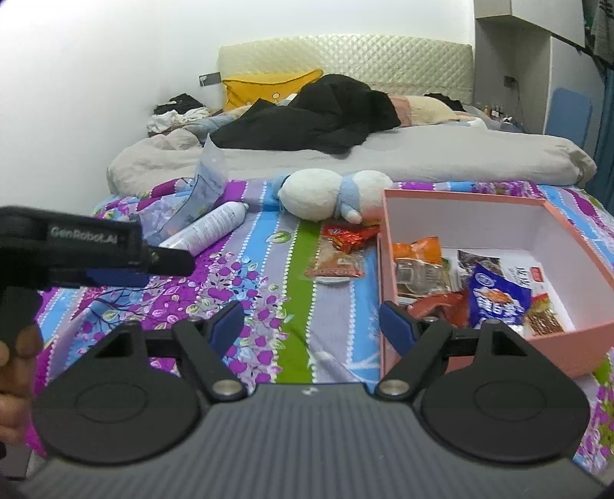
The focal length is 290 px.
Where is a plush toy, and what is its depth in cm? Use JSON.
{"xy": [316, 194], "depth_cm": 53.2}
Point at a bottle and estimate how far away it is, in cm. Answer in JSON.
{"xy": [226, 217], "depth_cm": 57.2}
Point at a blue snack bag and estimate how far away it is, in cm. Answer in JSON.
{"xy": [497, 298], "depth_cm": 34.8}
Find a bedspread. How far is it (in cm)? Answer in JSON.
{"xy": [306, 331], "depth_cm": 36.6}
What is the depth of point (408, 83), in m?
1.668
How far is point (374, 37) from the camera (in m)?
1.535
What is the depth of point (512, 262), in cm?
44.2
